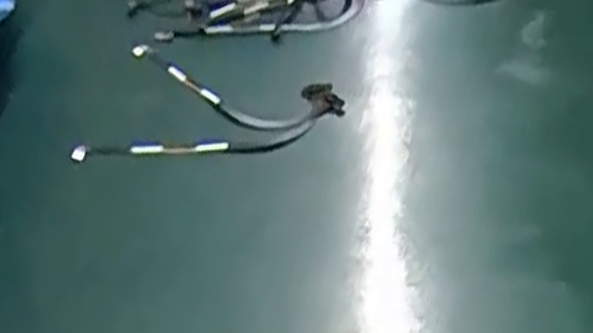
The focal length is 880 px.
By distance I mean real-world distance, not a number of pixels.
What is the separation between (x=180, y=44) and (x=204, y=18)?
0.013 meters

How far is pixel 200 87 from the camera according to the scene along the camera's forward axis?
0.311 meters

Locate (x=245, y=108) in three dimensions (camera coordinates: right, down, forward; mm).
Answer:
(-17, -19, 296)

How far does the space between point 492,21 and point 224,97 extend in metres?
0.108

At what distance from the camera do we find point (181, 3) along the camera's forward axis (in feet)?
1.149

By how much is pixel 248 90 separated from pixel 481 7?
0.315ft

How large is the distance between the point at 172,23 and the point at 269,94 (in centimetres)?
6.6

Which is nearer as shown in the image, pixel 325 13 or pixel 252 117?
pixel 252 117

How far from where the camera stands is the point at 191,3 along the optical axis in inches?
13.70

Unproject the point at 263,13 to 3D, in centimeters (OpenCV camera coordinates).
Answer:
(-1.3, -5.9, 34.4)

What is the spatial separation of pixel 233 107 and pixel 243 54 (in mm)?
34

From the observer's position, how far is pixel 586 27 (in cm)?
30.5

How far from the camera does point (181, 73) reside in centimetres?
31.7

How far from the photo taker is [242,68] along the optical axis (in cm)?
31.7

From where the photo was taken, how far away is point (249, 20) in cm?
34.3

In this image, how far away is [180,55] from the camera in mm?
329

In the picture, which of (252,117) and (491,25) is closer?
(252,117)

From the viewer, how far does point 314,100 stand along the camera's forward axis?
0.297m

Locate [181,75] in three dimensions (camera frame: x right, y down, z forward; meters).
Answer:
(-0.041, -0.033, 0.317)
